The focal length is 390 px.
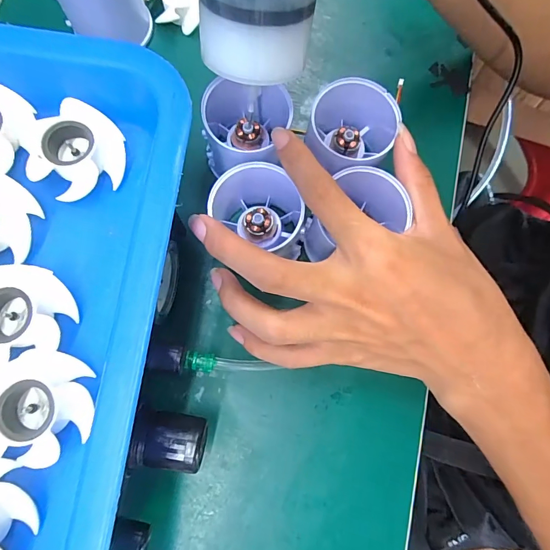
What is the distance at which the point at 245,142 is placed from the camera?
23.7cm

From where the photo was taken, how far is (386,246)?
18.0cm

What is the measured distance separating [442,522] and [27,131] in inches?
16.98

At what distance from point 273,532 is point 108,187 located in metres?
0.206

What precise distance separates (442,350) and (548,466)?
0.088m

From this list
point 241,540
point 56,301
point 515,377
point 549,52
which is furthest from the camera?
point 549,52

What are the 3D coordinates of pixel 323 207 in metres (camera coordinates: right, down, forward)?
(0.023, -0.032, 0.186)

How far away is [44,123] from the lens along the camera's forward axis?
18.2 centimetres

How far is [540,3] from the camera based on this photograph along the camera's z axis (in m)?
0.218

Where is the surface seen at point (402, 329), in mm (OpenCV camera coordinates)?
(63, 27, 191)

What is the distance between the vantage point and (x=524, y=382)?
19.3 centimetres

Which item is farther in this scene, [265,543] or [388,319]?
[265,543]

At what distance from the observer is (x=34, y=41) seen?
0.170 meters

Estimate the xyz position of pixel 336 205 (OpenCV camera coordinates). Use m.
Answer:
(0.030, -0.033, 0.184)

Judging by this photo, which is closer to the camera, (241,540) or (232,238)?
(232,238)

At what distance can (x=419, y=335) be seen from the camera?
0.191m

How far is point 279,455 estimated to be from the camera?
22.6 cm

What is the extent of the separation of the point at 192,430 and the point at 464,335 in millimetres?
143

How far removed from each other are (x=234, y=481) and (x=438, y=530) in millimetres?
240

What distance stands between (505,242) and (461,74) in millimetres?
185

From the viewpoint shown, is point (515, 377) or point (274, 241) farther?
point (274, 241)

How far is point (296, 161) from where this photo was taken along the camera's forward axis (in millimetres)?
197

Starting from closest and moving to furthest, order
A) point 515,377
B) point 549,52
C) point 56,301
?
point 56,301 < point 515,377 < point 549,52
